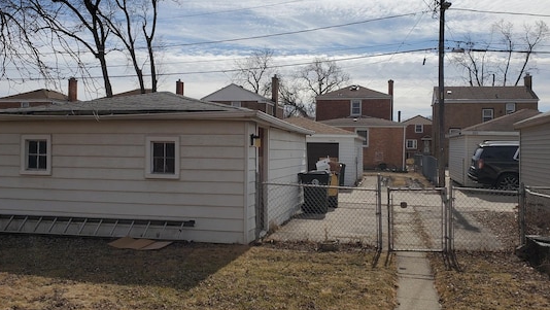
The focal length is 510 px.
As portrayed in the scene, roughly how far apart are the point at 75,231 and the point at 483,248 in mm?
7561

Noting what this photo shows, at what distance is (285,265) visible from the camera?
25.4 ft

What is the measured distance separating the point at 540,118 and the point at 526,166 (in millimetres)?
2499

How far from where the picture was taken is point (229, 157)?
30.3ft

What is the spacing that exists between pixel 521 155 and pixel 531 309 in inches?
428

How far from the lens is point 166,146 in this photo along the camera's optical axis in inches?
382

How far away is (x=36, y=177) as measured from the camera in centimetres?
1023

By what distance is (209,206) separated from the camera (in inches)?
369

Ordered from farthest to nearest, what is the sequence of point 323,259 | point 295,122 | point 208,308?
point 295,122, point 323,259, point 208,308

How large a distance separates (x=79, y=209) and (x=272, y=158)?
13.5 ft

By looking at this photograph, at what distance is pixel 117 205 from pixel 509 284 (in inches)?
271

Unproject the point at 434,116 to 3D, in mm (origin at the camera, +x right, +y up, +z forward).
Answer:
(15165, 3638, 48719)

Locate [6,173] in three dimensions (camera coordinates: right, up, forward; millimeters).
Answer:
(-5525, -382, 10388)

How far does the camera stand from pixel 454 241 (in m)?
9.62

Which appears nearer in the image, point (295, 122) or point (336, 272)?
point (336, 272)

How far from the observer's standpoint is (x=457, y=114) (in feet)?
152

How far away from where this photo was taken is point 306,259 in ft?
26.8

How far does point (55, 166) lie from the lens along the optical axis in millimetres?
10124

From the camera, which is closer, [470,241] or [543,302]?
[543,302]

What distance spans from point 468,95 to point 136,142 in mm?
42357

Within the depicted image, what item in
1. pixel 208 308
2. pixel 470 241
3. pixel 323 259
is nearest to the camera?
pixel 208 308

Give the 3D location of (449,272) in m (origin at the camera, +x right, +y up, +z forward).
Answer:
(2.53, -1.70, 7.45)
